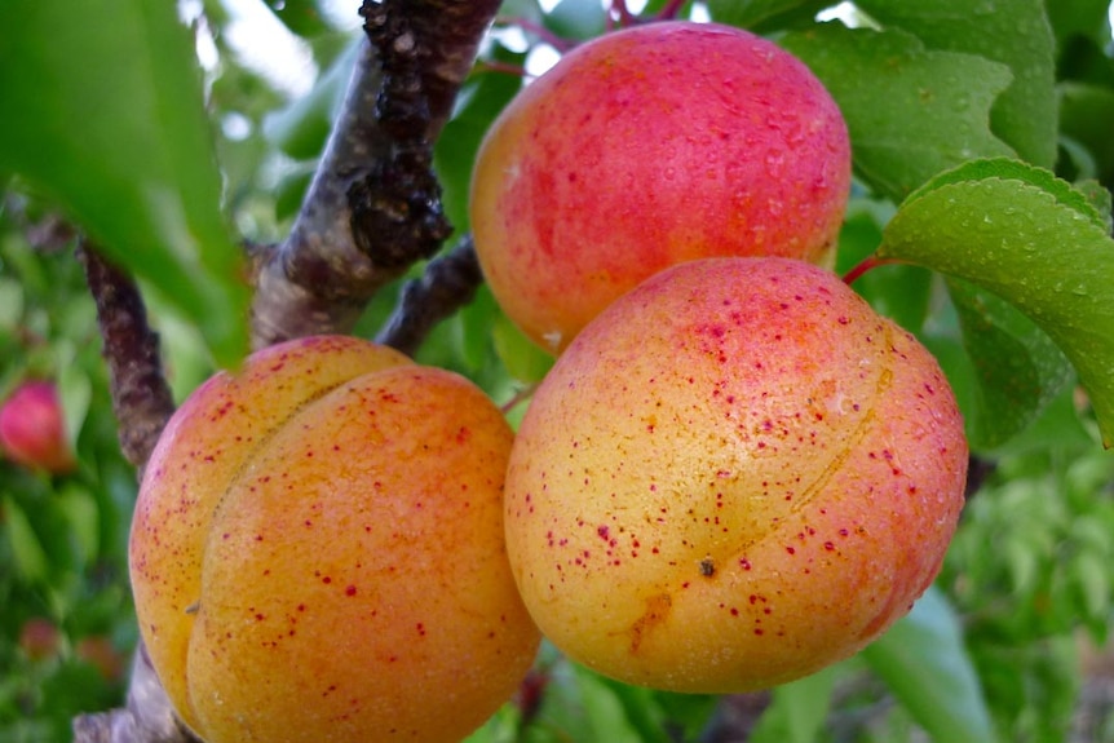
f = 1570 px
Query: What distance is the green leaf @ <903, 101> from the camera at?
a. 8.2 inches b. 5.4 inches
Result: a. 8.2 inches
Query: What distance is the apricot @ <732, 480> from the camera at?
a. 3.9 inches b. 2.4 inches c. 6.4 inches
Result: c. 6.4 inches
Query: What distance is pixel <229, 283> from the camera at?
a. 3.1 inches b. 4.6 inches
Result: b. 4.6 inches
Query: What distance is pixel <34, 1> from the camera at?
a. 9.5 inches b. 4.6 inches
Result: b. 4.6 inches
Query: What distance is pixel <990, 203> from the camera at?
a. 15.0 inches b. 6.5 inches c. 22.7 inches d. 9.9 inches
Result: b. 6.5 inches
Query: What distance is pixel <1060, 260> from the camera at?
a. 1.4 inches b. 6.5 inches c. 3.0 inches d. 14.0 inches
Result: b. 6.5 inches
